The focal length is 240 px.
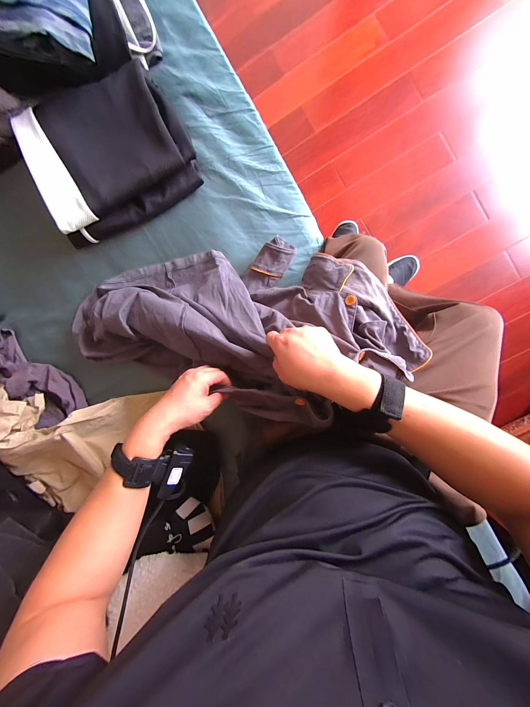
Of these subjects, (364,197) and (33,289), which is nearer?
(33,289)

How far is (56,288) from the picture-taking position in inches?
19.74

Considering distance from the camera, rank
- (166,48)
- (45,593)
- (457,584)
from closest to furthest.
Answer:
(457,584)
(45,593)
(166,48)

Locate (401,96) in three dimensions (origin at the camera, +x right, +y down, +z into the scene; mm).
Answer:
(475, -897, 831)

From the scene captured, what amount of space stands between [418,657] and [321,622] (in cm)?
5.8

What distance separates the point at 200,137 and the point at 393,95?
0.83 metres

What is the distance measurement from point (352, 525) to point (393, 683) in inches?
3.58

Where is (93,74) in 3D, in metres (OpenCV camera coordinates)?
(-0.288, -0.470, 0.401)

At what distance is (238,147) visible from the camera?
0.48 metres

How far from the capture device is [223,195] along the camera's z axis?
0.48m

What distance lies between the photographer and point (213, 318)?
411 mm

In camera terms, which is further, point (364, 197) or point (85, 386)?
point (364, 197)

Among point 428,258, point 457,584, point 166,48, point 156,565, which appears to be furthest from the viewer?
point 428,258

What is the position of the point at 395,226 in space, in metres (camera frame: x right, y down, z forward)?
(0.483, -0.469, 0.883)

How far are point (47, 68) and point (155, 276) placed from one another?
34.4cm

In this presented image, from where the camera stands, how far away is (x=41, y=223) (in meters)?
0.52

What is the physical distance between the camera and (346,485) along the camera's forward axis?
0.815 feet

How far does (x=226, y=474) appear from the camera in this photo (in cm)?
50.4

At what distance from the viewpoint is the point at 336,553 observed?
0.666ft

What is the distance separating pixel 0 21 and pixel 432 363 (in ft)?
2.73

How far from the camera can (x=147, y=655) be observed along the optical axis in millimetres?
151

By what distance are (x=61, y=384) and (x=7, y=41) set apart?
0.55 meters
